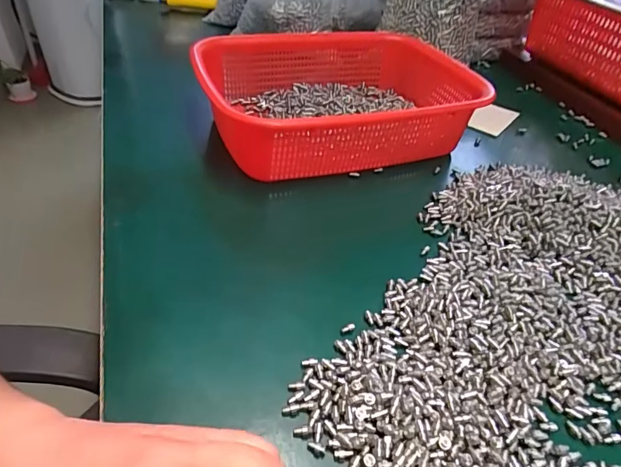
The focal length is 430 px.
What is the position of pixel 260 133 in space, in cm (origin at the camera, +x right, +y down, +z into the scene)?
(-4.1, -8.1, 35.4)

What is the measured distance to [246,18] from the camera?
648 mm

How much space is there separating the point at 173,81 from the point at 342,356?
3.376ft

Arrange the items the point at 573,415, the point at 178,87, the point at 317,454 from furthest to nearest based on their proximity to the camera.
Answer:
1. the point at 178,87
2. the point at 573,415
3. the point at 317,454

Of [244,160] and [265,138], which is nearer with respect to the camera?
[265,138]

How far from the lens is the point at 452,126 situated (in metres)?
0.423

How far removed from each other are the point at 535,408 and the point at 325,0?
559mm

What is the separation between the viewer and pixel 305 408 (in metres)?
0.242

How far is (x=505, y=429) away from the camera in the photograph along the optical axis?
9.34 inches

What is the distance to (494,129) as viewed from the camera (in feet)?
1.744

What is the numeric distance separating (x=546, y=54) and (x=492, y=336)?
20.64 inches

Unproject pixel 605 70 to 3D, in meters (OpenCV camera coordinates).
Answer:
(0.376, -0.208, 0.552)

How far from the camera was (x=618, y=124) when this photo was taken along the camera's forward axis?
550 mm

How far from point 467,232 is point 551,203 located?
3.13 inches

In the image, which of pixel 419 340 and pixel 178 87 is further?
pixel 178 87

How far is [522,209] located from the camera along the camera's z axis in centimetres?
38.1

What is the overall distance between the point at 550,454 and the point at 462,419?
50 millimetres

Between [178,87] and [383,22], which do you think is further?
[178,87]

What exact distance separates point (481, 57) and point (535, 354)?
56.2cm

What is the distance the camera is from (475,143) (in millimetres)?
501

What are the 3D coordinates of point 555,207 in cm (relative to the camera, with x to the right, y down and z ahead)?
(21.3, -2.3, 37.7)

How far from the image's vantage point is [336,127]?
1.202 feet

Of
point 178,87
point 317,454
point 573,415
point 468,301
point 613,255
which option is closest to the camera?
point 317,454
